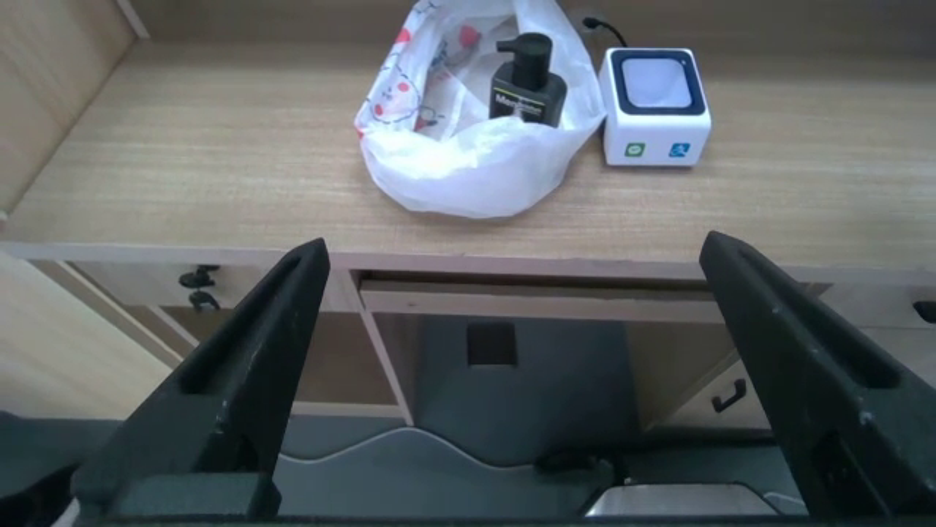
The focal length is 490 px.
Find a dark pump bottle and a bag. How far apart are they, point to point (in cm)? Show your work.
Dark pump bottle: at (528, 88), depth ≈ 41.8 cm
Bag: at (459, 163), depth ≈ 41.1 cm
Difference in the image plane ≈ 8.9 cm
Depth difference = 41.8 - 41.1 = 0.7 cm
Straight-line distance = √(difference in the image plane² + depth difference²) = √(8.9² + 0.7²) = 8.9 cm
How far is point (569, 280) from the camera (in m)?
0.528
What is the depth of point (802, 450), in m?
0.090
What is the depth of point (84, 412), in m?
1.002
